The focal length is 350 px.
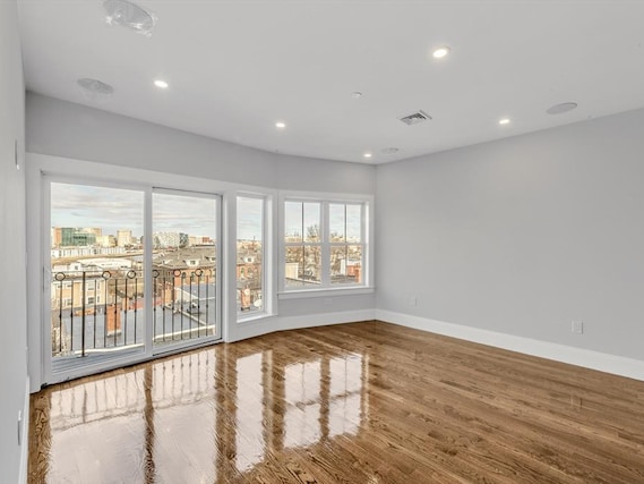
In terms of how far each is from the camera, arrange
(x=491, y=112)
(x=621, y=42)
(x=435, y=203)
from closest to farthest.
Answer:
(x=621, y=42) < (x=491, y=112) < (x=435, y=203)

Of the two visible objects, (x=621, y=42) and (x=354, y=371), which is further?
(x=354, y=371)

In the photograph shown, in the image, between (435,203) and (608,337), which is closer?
(608,337)

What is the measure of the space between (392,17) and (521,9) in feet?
2.48

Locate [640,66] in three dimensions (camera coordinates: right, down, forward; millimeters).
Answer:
(2486, -1370, 2654)

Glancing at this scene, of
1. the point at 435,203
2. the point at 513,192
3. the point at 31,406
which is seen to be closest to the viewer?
the point at 31,406

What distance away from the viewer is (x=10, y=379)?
1.63 m

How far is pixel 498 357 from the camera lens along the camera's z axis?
4164 mm

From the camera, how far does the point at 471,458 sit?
7.34ft

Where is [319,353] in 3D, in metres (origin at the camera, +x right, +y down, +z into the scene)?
(-0.02, 1.37, 4.33)

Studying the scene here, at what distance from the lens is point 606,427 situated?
2.58 metres

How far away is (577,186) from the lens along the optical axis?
3.93 meters

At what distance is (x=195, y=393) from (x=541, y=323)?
3985 mm

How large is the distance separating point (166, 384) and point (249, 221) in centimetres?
250

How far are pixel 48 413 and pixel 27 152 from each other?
2.25 meters

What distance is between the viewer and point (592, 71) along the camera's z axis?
2.75m

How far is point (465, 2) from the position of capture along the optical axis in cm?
198

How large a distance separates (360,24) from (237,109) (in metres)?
1.79

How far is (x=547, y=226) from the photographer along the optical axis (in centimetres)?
417

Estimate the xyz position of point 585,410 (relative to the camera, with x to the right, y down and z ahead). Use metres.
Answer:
(2.20, 1.40, 2.85)

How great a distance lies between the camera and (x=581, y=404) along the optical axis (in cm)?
297

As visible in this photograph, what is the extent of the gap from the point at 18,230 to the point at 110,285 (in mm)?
1921
